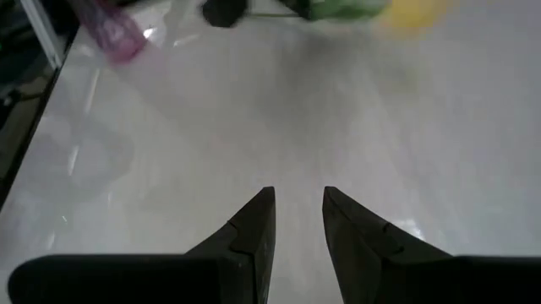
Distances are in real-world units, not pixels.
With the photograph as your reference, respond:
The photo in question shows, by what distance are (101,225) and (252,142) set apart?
0.19m

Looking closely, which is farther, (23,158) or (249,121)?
(23,158)

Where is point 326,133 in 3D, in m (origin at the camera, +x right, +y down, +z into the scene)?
(0.051, -0.019, 0.260)

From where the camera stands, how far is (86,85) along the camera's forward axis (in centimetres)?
44.2

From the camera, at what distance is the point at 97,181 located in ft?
1.07

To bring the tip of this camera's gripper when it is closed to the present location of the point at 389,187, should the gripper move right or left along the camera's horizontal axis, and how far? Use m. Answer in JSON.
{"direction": "right", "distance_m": 0.082}

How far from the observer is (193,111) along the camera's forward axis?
0.33 metres

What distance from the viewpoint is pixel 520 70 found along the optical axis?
231 mm

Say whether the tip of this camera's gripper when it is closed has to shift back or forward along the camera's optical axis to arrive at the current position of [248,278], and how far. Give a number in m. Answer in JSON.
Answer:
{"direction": "back", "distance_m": 0.056}

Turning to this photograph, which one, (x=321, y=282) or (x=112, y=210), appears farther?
(x=112, y=210)

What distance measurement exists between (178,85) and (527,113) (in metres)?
0.37

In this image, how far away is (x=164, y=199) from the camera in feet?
0.93

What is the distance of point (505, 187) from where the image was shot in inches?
7.58

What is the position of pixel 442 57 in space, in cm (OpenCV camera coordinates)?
(16.4, -9.4, 26.2)

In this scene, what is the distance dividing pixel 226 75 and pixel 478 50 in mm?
269

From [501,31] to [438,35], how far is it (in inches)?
2.05

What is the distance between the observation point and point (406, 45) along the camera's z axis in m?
0.28

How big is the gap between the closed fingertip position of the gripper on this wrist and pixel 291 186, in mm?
136

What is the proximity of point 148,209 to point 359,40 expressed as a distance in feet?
0.97

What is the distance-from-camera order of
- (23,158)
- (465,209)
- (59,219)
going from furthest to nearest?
(23,158) → (59,219) → (465,209)

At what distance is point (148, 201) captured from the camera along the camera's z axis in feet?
0.94

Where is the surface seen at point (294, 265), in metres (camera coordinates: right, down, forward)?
(0.016, 0.087, 0.211)

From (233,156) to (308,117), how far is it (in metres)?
0.09

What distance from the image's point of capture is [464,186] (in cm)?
20.1

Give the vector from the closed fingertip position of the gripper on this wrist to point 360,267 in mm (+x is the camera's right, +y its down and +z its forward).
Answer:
(11, 10, -41)

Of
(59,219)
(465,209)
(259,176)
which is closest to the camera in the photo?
(465,209)

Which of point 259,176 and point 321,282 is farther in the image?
point 259,176
